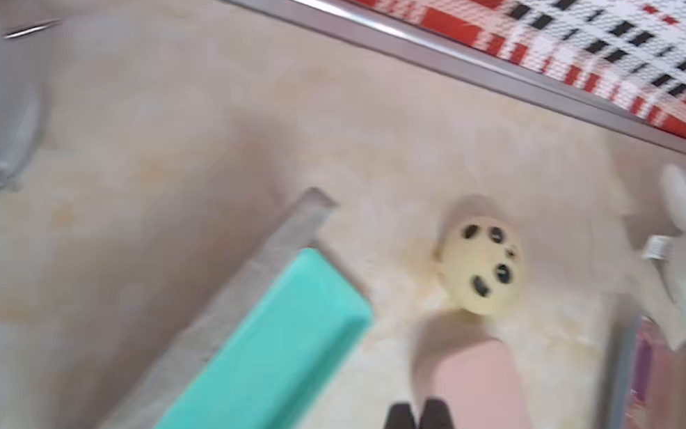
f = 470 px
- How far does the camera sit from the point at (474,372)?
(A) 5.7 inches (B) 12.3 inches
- B
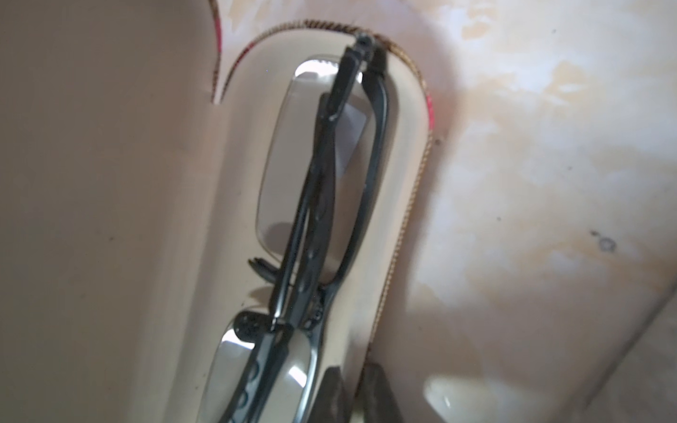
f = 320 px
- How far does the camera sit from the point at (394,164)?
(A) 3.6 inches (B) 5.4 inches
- A
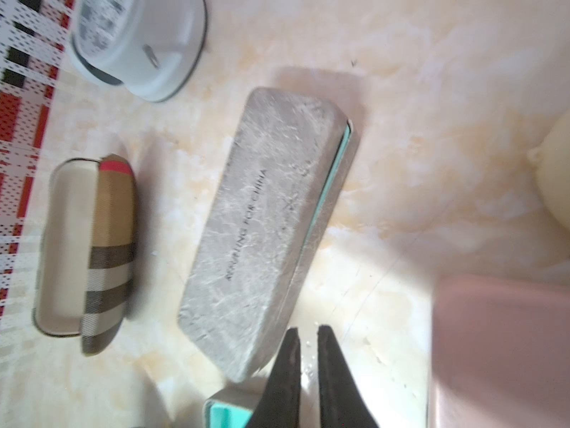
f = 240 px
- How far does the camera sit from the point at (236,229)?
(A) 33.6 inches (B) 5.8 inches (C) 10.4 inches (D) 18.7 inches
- B
